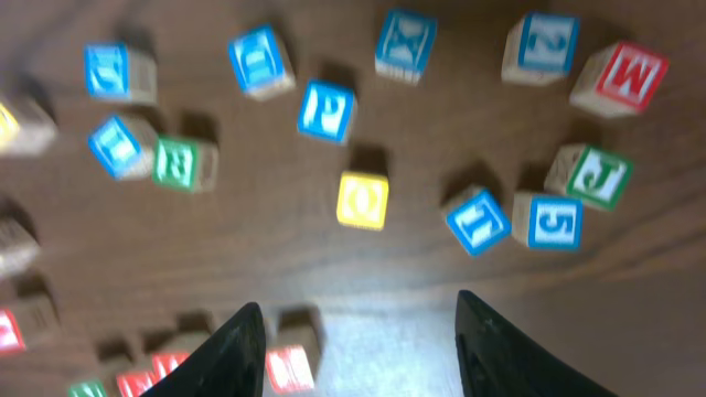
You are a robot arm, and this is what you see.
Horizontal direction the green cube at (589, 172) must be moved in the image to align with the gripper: left.
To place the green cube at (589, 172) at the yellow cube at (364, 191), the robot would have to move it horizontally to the left in the image.
